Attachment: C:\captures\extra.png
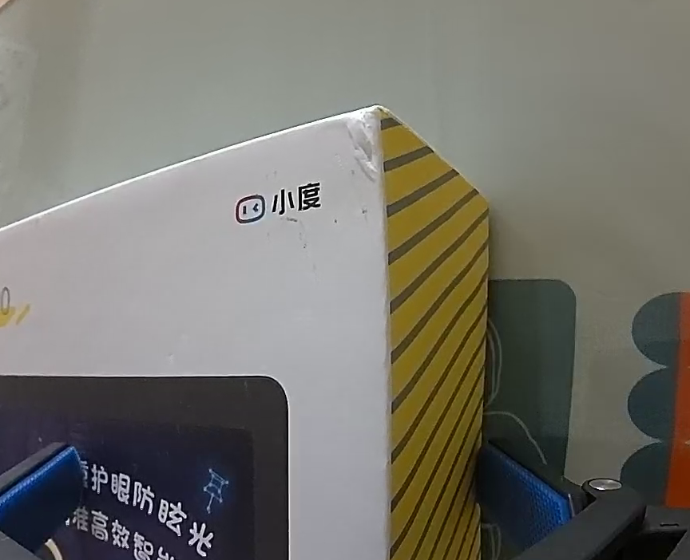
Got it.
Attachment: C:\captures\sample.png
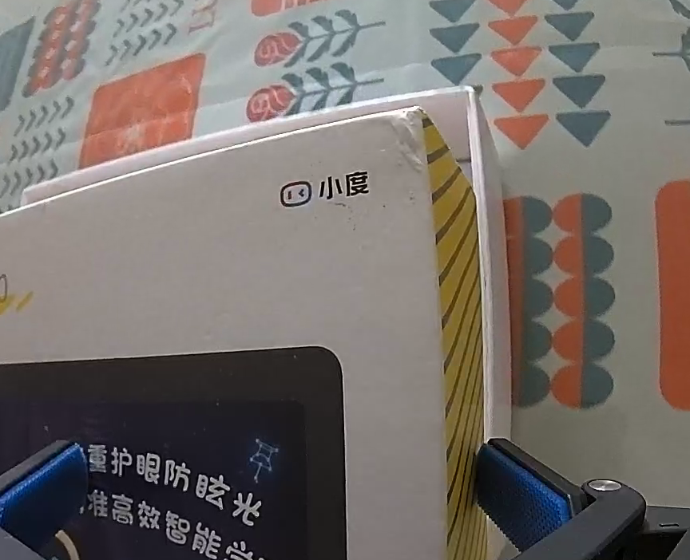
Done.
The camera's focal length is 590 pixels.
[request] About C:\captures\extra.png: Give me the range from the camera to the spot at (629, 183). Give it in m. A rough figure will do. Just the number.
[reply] 0.15
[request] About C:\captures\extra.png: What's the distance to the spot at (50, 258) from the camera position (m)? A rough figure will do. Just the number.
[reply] 0.14
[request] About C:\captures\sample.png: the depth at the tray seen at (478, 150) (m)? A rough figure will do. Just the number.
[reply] 0.20
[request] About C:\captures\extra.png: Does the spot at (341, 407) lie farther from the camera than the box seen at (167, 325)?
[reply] nope
